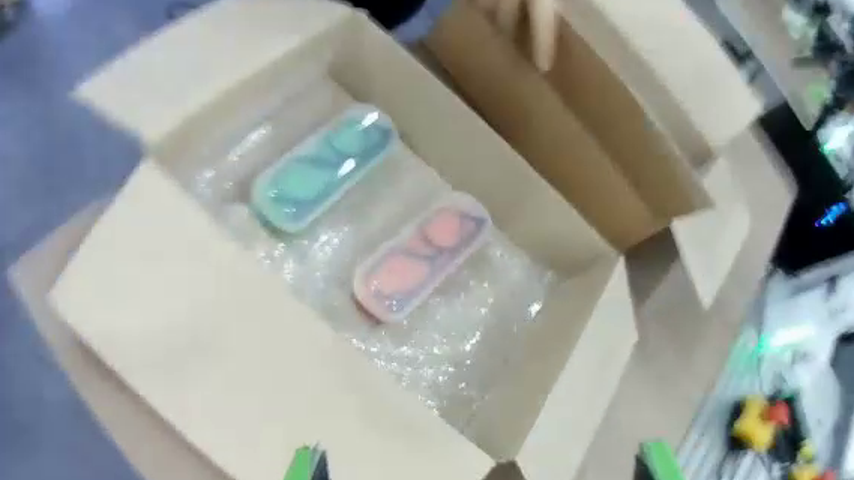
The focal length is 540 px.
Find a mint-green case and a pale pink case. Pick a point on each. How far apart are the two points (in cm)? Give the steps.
Mint-green case: at (324, 168), depth ~ 48.1 cm
Pale pink case: at (423, 255), depth ~ 53.3 cm
Offset in the image plane ~ 11.8 cm
Depth offset = 53.3 - 48.1 = 5.2 cm
Distance = sqrt(offset in the image plane**2 + depth offset**2) = sqrt(11.8**2 + 5.2**2) = 12.9 cm
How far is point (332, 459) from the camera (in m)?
0.368
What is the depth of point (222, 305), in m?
0.348
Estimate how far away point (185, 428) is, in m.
0.343
